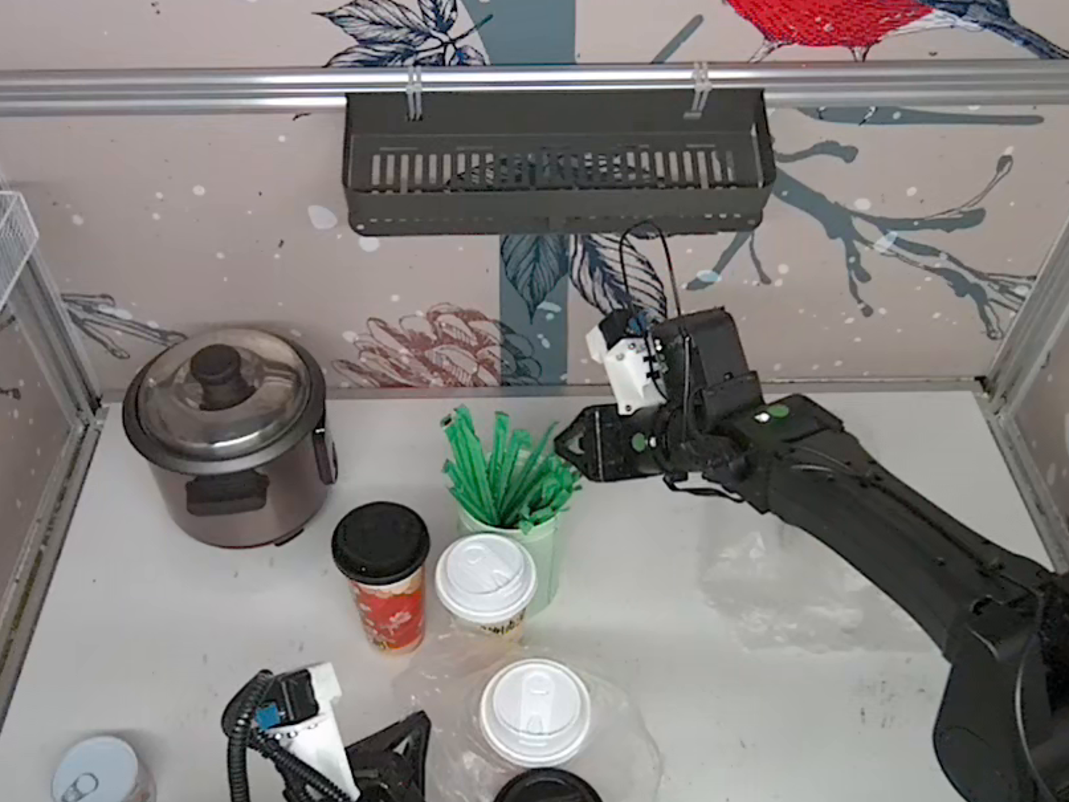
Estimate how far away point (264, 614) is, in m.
1.044
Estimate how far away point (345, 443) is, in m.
1.198
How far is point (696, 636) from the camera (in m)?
0.992
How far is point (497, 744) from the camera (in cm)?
75.8
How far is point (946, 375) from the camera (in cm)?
127.5
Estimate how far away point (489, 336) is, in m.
1.228
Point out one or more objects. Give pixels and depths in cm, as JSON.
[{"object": "clear plastic carrier bag", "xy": [554, 765], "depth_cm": 74.6}, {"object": "back cup white lid", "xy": [531, 712], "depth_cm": 75.9}, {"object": "silver rice cooker", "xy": [233, 444], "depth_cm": 93.4}, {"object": "yellow cup white lid", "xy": [485, 586], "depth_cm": 83.6}]
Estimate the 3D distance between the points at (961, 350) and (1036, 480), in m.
0.187
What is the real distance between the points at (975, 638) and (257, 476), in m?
0.688
